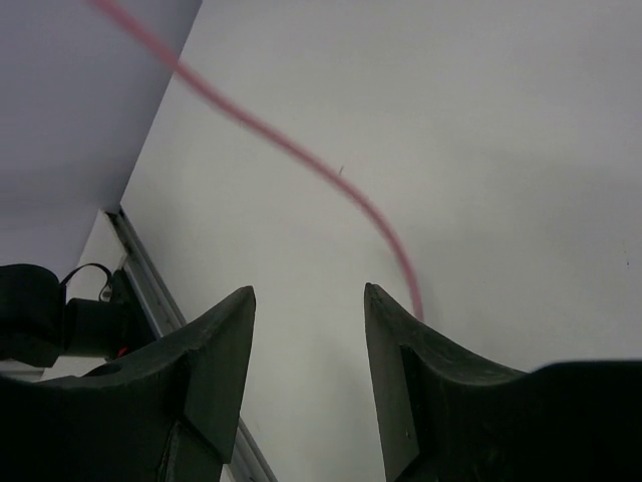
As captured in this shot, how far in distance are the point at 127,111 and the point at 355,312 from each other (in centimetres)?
56.9

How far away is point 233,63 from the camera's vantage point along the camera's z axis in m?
0.437

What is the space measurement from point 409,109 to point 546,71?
0.076 meters

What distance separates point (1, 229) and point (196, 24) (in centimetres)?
42.5

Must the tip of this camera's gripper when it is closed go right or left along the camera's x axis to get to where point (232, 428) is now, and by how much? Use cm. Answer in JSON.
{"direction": "left", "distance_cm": 2.0}

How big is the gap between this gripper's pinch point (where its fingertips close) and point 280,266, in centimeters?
14.6

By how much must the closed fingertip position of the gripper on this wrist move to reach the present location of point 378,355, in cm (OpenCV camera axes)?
(2.1, 1.3, -3.5)

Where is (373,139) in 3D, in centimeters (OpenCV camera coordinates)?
(3.3, -6.8, 25.6)

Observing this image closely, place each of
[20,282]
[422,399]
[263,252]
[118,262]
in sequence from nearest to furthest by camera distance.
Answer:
[422,399], [263,252], [20,282], [118,262]

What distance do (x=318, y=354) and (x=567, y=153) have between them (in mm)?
171

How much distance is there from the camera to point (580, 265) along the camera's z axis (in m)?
0.157

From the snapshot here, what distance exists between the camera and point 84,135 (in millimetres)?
605

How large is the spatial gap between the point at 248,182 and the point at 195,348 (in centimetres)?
28.0

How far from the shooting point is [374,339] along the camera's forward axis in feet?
0.399

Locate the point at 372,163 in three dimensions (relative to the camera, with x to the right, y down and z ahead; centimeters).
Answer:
(3.2, -5.1, 25.2)

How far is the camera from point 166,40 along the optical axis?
61.3 centimetres

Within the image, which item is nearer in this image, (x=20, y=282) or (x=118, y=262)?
(x=20, y=282)

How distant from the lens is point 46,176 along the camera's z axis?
60.0 cm

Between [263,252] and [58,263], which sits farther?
[58,263]

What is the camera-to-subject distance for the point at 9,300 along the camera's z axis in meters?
0.358

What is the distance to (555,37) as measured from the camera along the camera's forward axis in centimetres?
18.7

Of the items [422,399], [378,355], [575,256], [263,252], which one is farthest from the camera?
[263,252]

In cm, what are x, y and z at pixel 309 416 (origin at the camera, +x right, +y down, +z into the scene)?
(-0.8, 10.4, 24.0)

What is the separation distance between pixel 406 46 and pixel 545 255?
164mm

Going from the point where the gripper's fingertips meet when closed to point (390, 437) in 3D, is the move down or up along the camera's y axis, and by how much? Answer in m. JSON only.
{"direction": "down", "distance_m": 0.028}

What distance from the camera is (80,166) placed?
62.0 cm

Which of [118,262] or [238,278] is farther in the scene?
[118,262]
